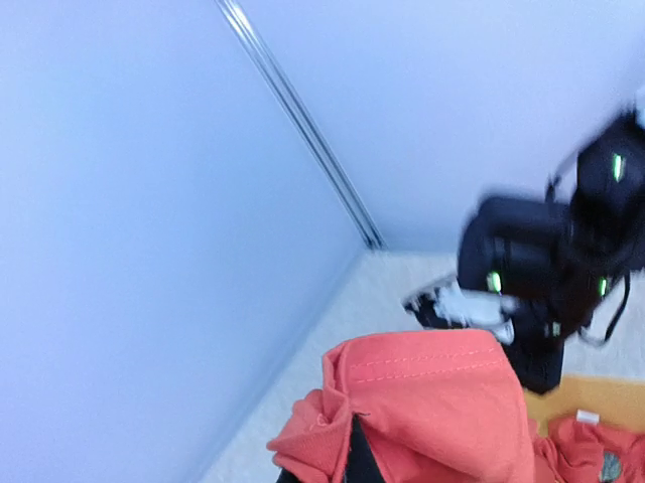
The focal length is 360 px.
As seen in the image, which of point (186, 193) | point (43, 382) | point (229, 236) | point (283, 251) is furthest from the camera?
point (283, 251)

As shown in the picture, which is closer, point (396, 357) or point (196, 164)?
point (396, 357)

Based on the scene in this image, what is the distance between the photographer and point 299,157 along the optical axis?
0.737 m

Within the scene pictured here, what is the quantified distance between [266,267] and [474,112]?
468mm

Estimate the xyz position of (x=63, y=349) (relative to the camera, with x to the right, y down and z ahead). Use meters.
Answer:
(-0.389, 0.161, 0.419)

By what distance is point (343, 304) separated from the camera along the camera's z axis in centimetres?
73.0

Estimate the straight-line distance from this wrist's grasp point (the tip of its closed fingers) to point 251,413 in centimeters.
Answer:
60.6

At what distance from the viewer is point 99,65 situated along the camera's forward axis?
443 millimetres

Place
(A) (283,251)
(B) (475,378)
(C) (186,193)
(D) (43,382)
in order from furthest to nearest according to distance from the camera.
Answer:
(A) (283,251)
(C) (186,193)
(D) (43,382)
(B) (475,378)

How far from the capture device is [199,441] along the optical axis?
0.564 metres

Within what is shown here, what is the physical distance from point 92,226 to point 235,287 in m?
0.276

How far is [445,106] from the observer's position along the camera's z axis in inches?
21.35

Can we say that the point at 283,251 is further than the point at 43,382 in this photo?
Yes

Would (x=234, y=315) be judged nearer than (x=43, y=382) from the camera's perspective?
No

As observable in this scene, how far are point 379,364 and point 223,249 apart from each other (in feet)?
1.792

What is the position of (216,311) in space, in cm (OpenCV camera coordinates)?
(-19.0, 12.3, 60.4)

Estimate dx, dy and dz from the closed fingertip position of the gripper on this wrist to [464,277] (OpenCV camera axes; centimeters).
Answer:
(9.8, -2.6, 14.3)

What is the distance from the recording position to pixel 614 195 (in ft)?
0.529

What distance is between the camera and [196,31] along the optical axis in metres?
0.556

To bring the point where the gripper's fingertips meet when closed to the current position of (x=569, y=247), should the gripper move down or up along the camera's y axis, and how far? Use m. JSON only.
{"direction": "up", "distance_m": 0.048}

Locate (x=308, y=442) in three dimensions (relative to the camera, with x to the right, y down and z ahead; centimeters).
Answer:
(-0.3, 4.6, 7.3)

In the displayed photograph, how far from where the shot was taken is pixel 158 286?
0.533 metres

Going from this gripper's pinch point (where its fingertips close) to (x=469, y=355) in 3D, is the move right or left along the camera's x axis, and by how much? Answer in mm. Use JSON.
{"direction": "right", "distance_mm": 47}

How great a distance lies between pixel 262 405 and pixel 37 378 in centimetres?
40.5

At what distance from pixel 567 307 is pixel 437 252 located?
606mm

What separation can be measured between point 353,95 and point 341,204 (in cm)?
26.9

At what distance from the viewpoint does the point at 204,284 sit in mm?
590
